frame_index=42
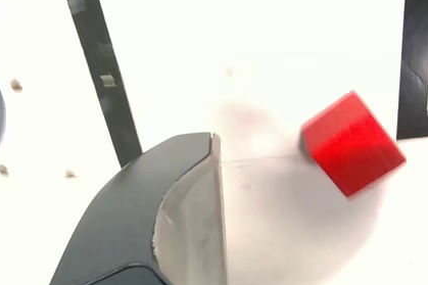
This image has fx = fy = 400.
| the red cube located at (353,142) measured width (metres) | 0.040 |
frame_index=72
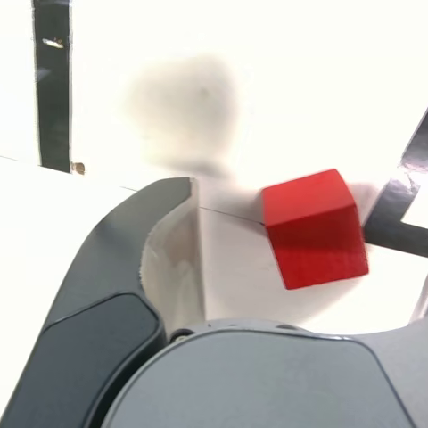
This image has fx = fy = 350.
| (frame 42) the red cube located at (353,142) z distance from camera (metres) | 0.224 |
